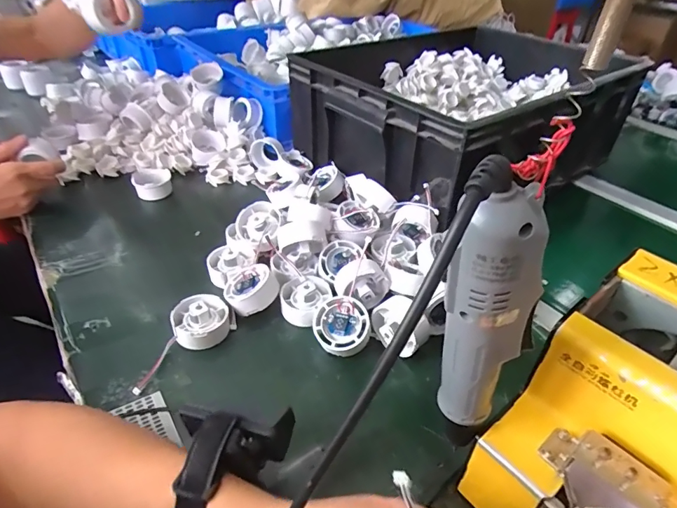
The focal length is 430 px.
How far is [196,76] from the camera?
775mm

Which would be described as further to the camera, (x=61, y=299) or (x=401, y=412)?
(x=61, y=299)

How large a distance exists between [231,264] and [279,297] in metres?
0.082

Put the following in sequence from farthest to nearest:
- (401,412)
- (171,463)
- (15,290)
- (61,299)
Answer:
1. (15,290)
2. (61,299)
3. (401,412)
4. (171,463)

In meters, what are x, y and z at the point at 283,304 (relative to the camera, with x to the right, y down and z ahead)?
(-0.058, 0.053, 0.454)

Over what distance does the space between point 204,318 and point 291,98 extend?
41.3 cm

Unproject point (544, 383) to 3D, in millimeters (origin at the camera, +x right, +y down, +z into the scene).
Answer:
(137, 86, 286)

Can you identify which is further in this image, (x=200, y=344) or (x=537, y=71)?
(x=537, y=71)

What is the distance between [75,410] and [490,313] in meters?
0.287

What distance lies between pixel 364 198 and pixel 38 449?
0.413 metres

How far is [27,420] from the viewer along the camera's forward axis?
11.47 inches

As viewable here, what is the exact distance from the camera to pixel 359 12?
1.020m

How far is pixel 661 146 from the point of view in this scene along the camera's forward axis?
0.941 meters

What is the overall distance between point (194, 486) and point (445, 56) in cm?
74.9

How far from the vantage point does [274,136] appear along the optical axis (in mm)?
747

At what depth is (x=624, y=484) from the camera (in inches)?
9.10

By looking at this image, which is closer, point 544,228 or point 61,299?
point 544,228

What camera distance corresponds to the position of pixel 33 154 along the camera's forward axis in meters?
0.605

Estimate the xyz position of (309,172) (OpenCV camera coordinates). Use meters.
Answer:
(-0.045, -0.125, 0.664)

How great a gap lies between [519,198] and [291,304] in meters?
0.322

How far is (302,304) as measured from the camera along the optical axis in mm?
458

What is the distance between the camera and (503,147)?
0.508 m

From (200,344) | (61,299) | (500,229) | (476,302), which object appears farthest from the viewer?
(61,299)
